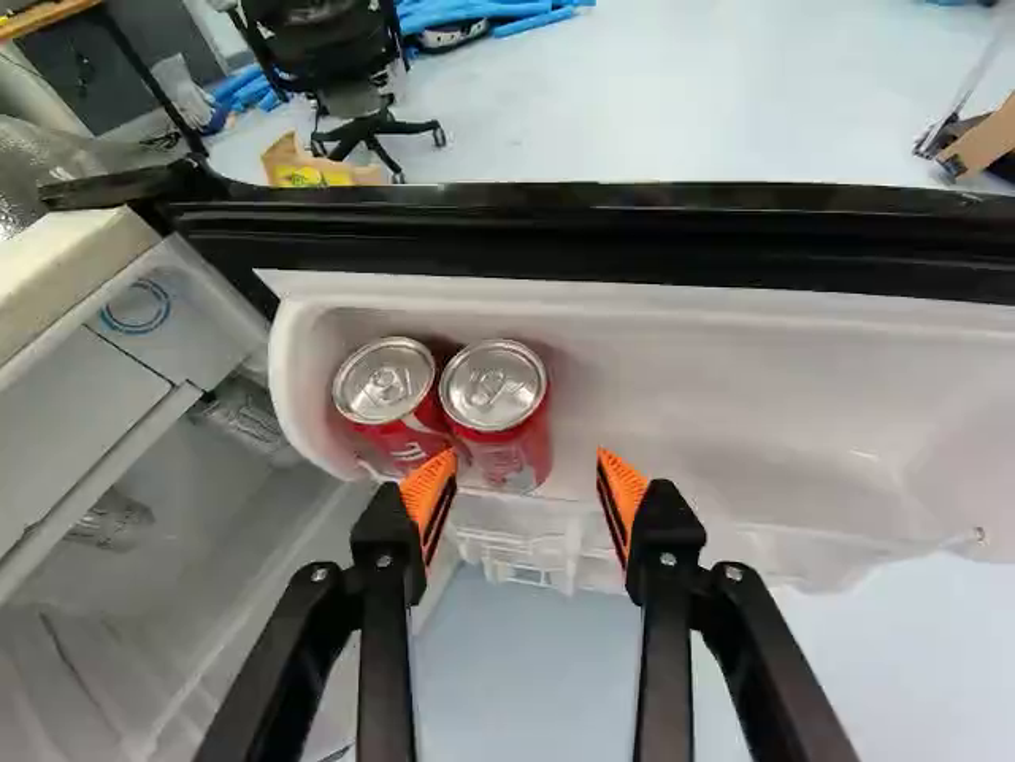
The real width of the red can at pixel column 495, row 384 is roughly 5 centimeters.
The camera is separated from the red can at pixel column 495, row 384 by 19 centimeters.
